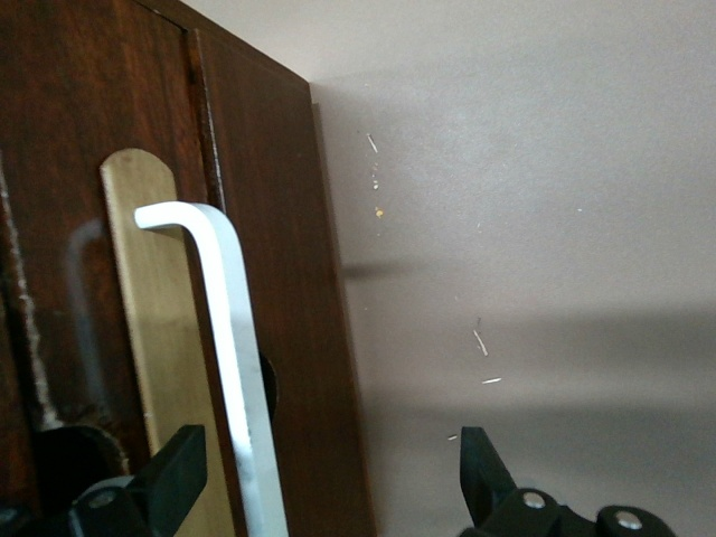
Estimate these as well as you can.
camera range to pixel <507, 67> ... 0.24 metres
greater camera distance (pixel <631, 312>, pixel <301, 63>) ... Pixel <301, 63>
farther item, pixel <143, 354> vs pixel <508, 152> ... Pixel <508, 152>
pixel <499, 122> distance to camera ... 0.25 metres
